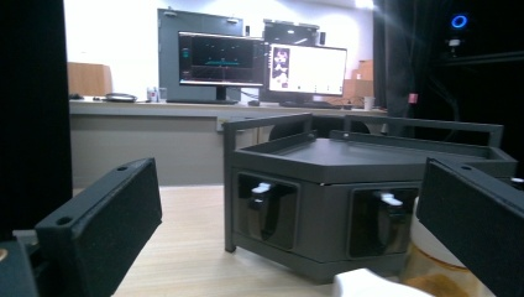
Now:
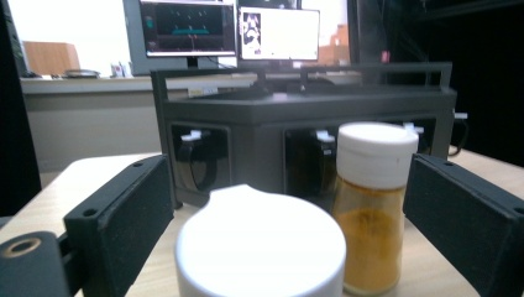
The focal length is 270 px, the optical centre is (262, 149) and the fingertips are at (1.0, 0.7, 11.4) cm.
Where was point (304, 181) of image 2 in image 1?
[363, 234]
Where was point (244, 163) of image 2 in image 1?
[310, 219]
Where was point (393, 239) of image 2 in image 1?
out of view
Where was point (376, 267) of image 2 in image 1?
out of view
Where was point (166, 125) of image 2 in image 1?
[232, 173]
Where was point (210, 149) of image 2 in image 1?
[274, 199]
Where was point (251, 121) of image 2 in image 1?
[323, 181]
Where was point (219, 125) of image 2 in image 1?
[289, 180]
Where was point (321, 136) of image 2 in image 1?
[388, 199]
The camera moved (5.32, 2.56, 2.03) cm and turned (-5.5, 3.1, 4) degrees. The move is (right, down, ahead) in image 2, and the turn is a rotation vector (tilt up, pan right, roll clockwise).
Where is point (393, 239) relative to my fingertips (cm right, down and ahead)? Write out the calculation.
Same point in image 1: out of view, so can't triangulate
Depth ~ 19.8 cm
Right of the camera = (x - centre x) * depth / focal length = (393 - 262) * 19.8 / 270 = 9.6 cm
Down from the camera = (y - centre y) * depth / focal length = (239 - 149) * 19.8 / 270 = 6.6 cm
From the fingertips = (right, down, depth) - fingertips = (9.6, 6.6, 19.8) - (1.0, 0.7, 11.4) = (8.6, 5.9, 8.4) cm
If I closed now, would that point be between the fingertips? no
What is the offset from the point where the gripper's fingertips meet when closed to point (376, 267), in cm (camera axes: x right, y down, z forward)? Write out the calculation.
Same point in image 1: out of view, so can't triangulate
Depth ~ 19.8 cm
Right of the camera ~ 8.4 cm
Down from the camera ~ 8.8 cm
From the fingertips = (right, down, depth) - fingertips = (8.4, 8.8, 19.8) - (1.0, 0.7, 11.4) = (7.4, 8.1, 8.4) cm
If I closed now, would that point be between the fingertips? no
